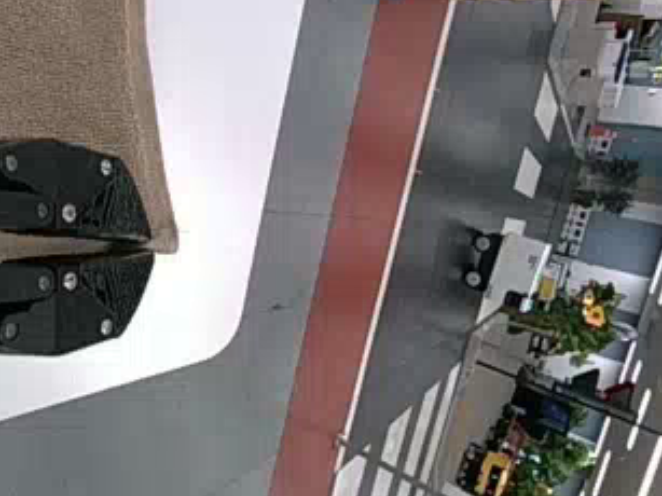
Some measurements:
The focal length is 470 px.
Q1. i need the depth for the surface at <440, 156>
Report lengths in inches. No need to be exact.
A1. That's 133 in.

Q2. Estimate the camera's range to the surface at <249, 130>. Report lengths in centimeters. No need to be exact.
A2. Around 41 cm.

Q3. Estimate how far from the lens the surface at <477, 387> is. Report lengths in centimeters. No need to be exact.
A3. About 770 cm from the camera.

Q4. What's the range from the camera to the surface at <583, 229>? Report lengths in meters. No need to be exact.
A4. The camera is 13.66 m from the surface at <583, 229>.

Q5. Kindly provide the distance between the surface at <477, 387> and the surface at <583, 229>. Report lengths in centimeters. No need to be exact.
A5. approx 816 cm

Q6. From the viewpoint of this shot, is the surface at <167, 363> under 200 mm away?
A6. No

